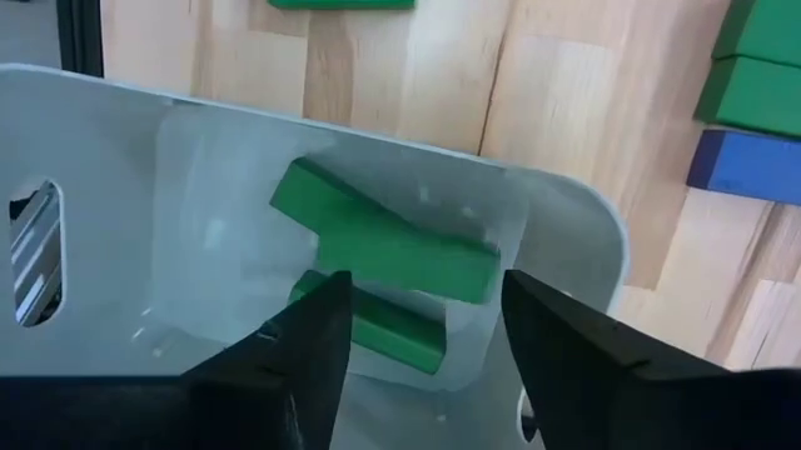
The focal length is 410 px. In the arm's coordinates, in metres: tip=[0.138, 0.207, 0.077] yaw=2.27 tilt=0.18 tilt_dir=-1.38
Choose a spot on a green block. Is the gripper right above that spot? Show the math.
Green block: at (381, 255)
Going straight down, the gripper lands at: (450, 214)
Error right in the picture ≈ -0.027 m
Error up in the picture ≈ -0.010 m
Picture right, in the arm's axes = (cos(yaw), sin(yaw)) = (cos(2.27), sin(2.27)) = (-0.644, 0.765)
Picture up, in the arm's axes = (-sin(yaw), cos(yaw)) = (-0.765, -0.644)
Move = error right * picture right + error up * picture up = -0.027 * (-0.644, 0.765) + (-0.010) * (-0.765, -0.644) = (0.025, -0.014) m
Target = tip + move = (0.138, 0.207) + (0.025, -0.014) = (0.163, 0.193) m
Distance to move = sqrt(0.025^2 + (-0.014)^2) = 0.029 m
Lined up (within 0.02 m)? 0.029 >= 0.02, so no
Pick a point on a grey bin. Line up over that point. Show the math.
Grey bin: at (125, 125)
Going straight down, the gripper lands at: (450, 214)
Error right in the picture ≈ -0.136 m
Error up in the picture ≈ 0.041 m
Picture right, in the arm's axes = (cos(yaw), sin(yaw)) = (cos(2.27), sin(2.27)) = (-0.644, 0.765)
Picture up, in the arm's axes = (-sin(yaw), cos(yaw)) = (-0.765, -0.644)
Move = error right * picture right + error up * picture up = -0.136 * (-0.644, 0.765) + 0.041 * (-0.765, -0.644) = (0.056, -0.130) m
Target = tip + move = (0.138, 0.207) + (0.056, -0.130) = (0.194, 0.077) m
Distance to move = sqrt(0.056^2 + (-0.130)^2) = 0.142 m
Already lined up (within 0.02 m)? 0.142 >= 0.02, so no
